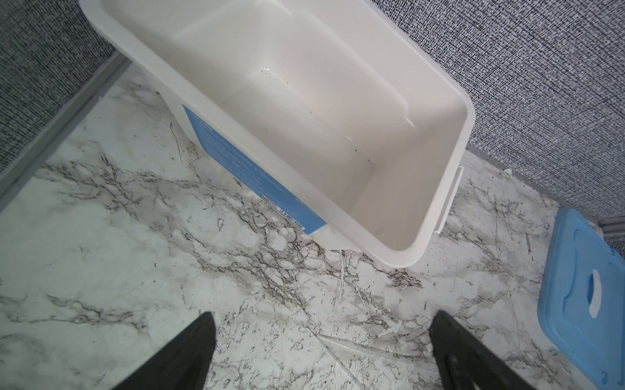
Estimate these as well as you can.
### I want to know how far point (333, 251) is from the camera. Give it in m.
0.343 m

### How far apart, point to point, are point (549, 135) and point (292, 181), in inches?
24.3 in

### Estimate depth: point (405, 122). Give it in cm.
32.3 cm

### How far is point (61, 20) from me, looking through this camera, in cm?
29.2 cm

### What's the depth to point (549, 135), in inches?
18.8 in

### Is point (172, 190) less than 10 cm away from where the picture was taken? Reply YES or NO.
NO

